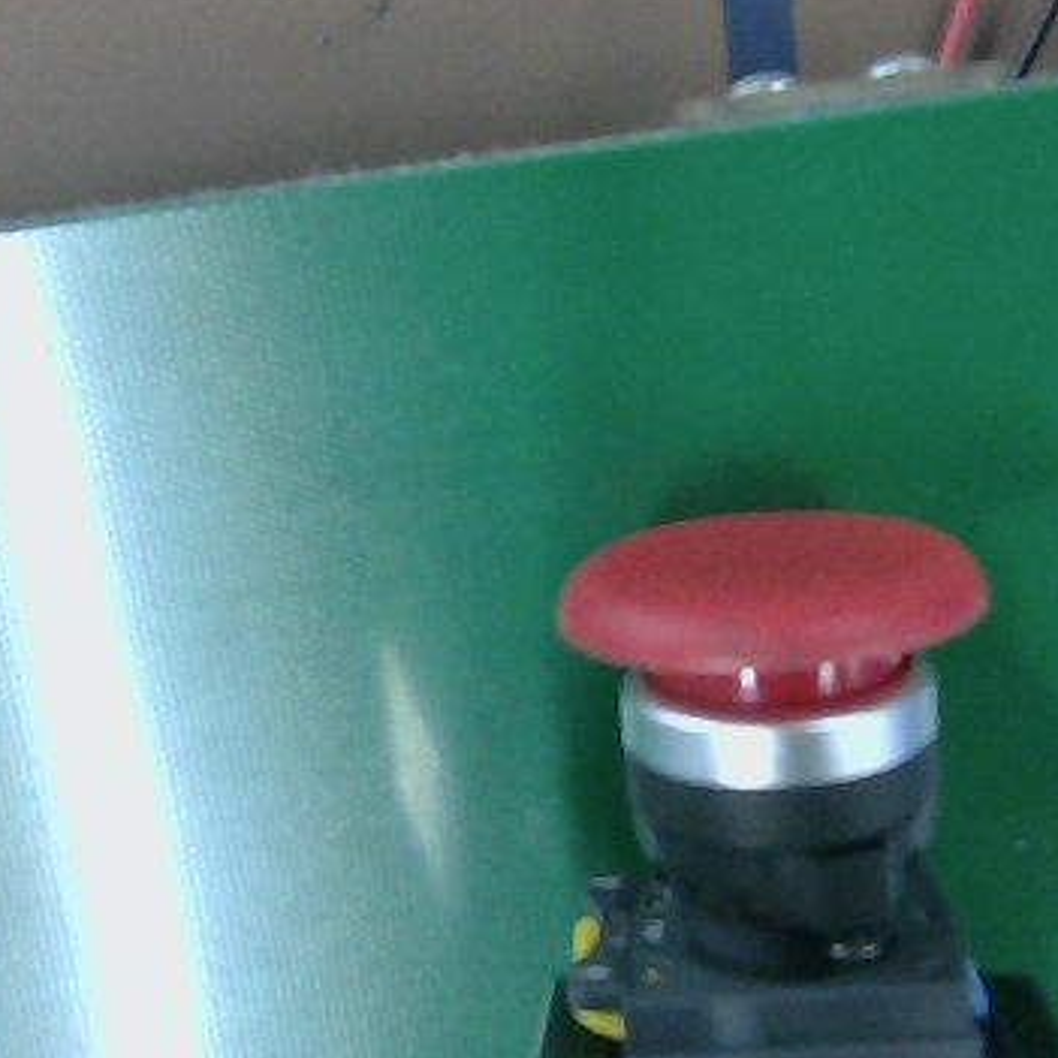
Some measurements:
**Next: overall length of the red-capped button. [millimeters]**
Roughly 40 millimeters.

